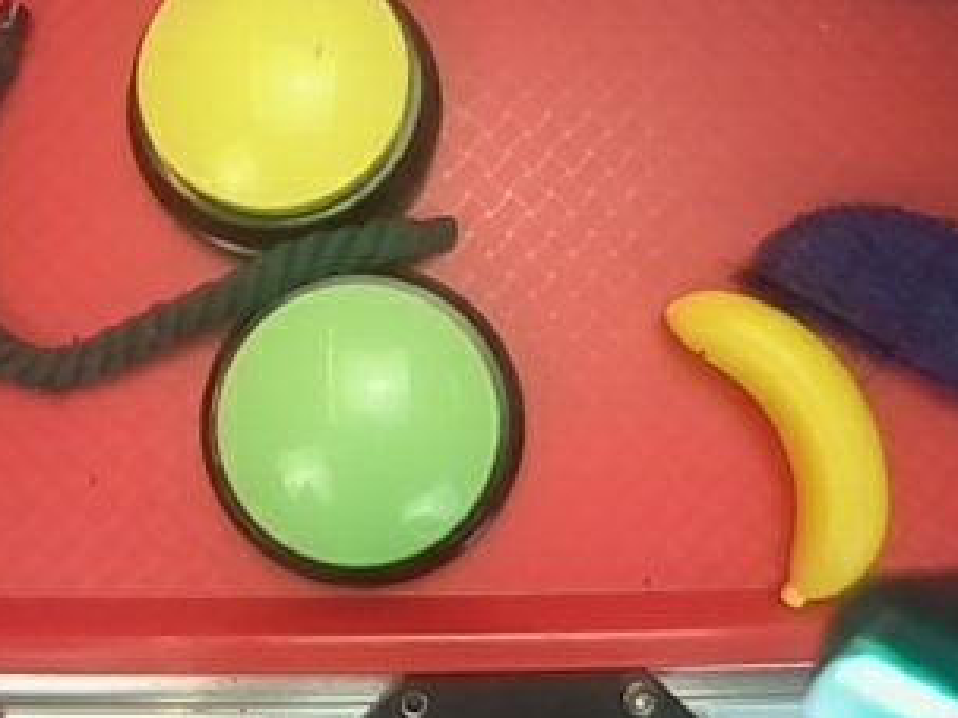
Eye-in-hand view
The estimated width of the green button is 0.076 m.
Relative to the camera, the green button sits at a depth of 0.256 m.
